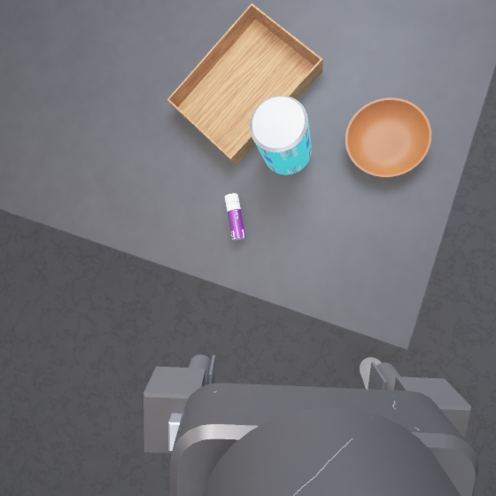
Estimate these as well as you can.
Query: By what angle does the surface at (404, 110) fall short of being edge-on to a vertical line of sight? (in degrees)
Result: 42°.
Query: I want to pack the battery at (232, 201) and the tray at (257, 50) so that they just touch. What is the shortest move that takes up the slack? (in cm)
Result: 4.9 cm.
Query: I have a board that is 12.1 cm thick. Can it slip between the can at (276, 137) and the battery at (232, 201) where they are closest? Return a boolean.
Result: False
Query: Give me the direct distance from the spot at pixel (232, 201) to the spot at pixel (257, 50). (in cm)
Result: 25.4 cm.
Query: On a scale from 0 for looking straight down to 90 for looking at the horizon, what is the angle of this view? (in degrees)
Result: 13°.
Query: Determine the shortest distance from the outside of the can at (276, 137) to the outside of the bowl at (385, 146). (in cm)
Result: 4.9 cm.
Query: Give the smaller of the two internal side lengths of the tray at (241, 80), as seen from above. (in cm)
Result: 14.5 cm.
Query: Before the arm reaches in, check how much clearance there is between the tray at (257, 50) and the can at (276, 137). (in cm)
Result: 1.1 cm.
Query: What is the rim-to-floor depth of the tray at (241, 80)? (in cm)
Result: 3.0 cm.
